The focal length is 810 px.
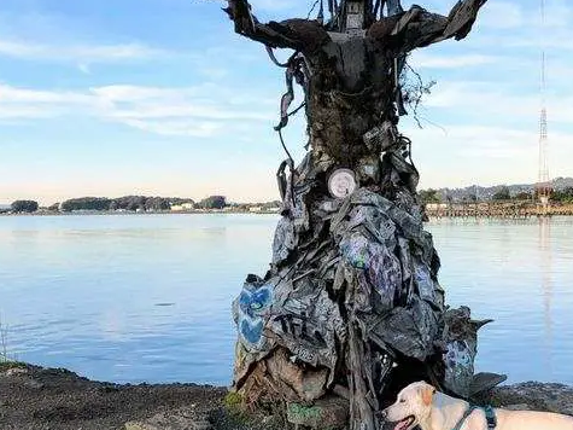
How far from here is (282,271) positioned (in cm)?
988

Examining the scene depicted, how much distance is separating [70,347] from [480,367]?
984 centimetres

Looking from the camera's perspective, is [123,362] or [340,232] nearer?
[340,232]

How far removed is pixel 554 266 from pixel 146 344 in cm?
2380

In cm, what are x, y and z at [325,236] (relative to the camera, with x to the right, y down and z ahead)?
(47, 25, 977)

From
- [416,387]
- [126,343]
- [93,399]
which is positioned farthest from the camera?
[126,343]

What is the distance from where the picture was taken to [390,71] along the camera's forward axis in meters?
9.98

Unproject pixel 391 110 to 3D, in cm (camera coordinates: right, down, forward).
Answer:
(133, -132, 1020)

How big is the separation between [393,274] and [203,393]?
5245 mm

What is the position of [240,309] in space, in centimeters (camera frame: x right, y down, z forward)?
(-55, 114, 978)

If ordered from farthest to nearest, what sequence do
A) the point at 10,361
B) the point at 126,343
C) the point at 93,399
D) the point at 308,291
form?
the point at 126,343
the point at 10,361
the point at 93,399
the point at 308,291

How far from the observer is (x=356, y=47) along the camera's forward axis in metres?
9.79

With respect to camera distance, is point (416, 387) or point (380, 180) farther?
point (380, 180)

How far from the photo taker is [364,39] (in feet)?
32.1

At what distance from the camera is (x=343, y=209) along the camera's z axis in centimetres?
949

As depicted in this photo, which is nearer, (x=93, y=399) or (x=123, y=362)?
(x=93, y=399)

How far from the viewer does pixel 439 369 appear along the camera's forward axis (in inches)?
367

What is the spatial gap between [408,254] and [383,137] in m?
1.55

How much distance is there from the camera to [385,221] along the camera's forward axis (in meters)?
9.31

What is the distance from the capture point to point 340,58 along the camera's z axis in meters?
9.83

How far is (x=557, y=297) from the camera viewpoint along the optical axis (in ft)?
86.3

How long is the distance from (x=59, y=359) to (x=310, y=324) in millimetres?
11295

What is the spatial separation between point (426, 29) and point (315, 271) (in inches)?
121
